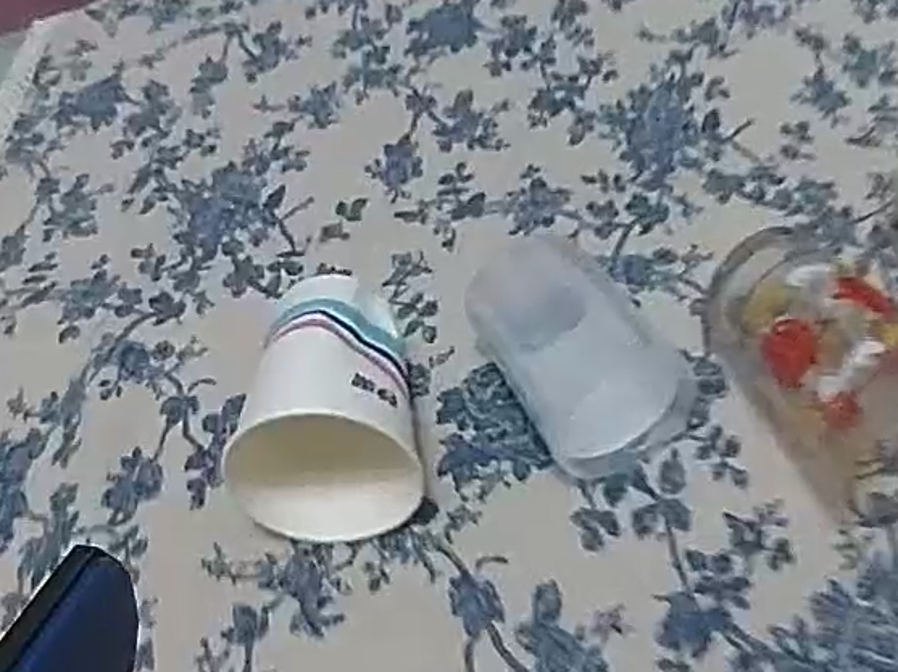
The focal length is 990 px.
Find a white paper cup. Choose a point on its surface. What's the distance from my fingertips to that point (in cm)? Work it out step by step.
Where the fingertips would meet: pixel (532, 529), depth ≈ 13.1 cm
White paper cup: pixel (326, 443), depth ≈ 33.4 cm
Forward = object depth - fingertip depth = 33.4 - 13.1 = 20.3 cm
Right of the fingertips ≈ -7.2 cm
Down from the fingertips ≈ 2.5 cm
Total distance = √(forward² + right² + down²) = √(20.3² + (-7.2)² + 2.5²) = 21.7 cm
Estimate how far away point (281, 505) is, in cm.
34.6
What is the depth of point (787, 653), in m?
0.308
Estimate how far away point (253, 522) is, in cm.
36.8
